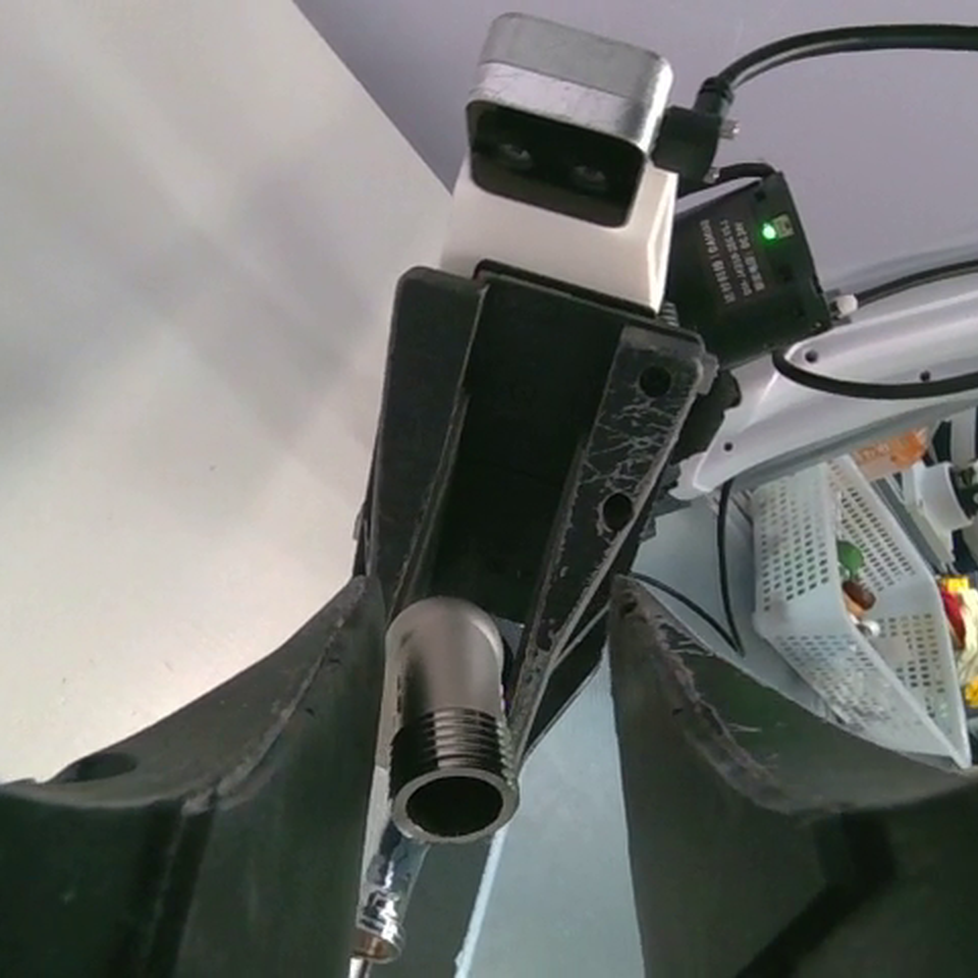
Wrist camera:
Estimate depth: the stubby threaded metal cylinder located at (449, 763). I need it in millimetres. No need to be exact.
Roughly 128 millimetres from the viewpoint.
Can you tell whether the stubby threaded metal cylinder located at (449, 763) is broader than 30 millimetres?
no
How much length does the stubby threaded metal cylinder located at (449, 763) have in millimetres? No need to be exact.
Maybe 41 millimetres.
